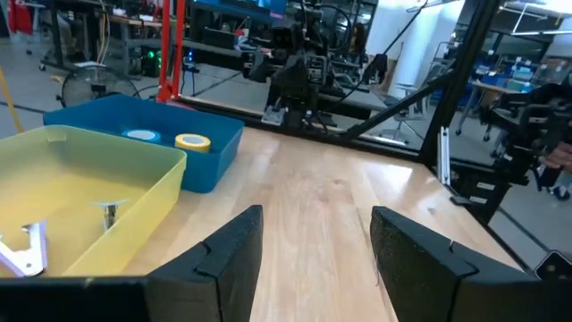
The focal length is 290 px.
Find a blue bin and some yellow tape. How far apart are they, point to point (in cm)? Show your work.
Blue bin: at (118, 113), depth ~ 54.7 cm
Yellow tape: at (193, 142), depth ~ 51.1 cm
Gap in the image plane ~ 16.7 cm
Depth gap = 54.7 - 51.1 = 3.6 cm
Distance = sqrt(gap in the image plane**2 + depth gap**2) = sqrt(16.7**2 + 3.6**2) = 17.1 cm
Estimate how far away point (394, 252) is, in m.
0.09
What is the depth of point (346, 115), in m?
1.05
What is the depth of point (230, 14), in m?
1.12
